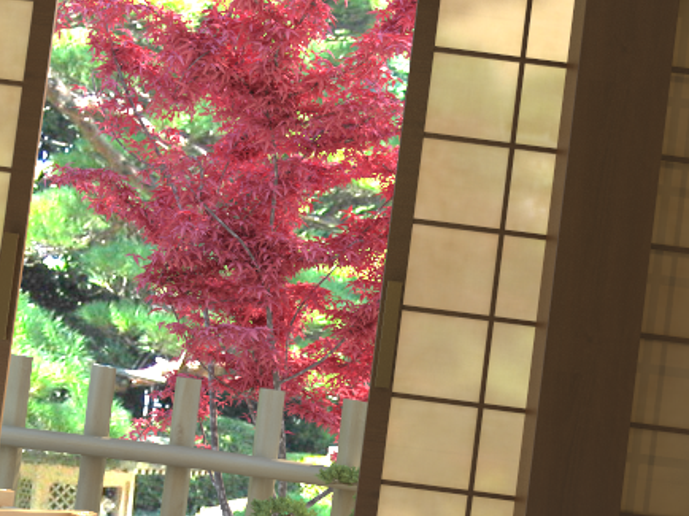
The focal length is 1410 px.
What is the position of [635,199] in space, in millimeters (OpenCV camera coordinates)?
(791, -158, 3876)

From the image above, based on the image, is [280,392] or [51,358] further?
[51,358]

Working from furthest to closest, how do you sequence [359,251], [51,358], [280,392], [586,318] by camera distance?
1. [51,358]
2. [359,251]
3. [280,392]
4. [586,318]

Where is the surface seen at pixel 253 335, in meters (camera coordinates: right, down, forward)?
(-0.42, 0.36, 6.46)

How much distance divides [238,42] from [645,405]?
3.21 m

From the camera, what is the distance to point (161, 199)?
7.99m

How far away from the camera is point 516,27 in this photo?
411 centimetres

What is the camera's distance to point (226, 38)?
6829 millimetres

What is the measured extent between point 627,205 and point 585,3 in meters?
0.57

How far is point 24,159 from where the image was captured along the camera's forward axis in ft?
13.2

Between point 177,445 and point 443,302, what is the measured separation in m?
2.79

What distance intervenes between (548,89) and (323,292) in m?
3.58

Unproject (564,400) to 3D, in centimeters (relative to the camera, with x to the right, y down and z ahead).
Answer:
(59, 39, 382)

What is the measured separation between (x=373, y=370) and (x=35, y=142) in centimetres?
117

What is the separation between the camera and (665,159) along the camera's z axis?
397 cm

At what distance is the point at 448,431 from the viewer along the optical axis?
13.1 ft

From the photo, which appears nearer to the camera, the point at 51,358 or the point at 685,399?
the point at 685,399

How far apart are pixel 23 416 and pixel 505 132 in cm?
332

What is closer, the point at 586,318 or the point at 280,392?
the point at 586,318

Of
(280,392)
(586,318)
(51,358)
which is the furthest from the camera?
(51,358)

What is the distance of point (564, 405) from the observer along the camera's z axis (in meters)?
3.82

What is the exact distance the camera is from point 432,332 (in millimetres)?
4026

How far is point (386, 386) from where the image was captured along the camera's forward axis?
3.95m
